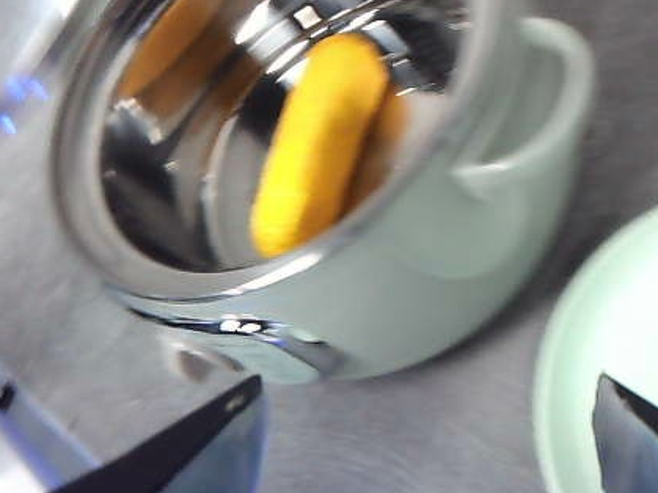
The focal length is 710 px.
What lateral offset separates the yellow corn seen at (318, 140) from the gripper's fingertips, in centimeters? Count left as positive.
5.6
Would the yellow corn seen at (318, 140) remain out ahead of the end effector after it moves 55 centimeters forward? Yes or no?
No
